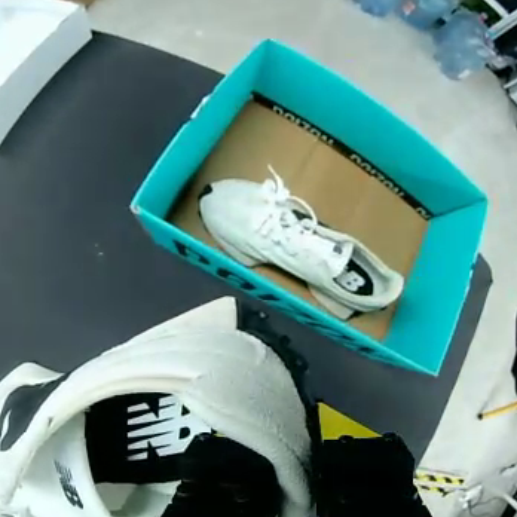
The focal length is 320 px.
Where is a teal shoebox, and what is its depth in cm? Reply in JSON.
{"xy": [312, 95], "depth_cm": 39.3}
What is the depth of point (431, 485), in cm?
153.2
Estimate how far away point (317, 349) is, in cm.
48.7
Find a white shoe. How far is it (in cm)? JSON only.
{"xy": [262, 225], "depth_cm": 37.7}
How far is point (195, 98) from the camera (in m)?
0.43
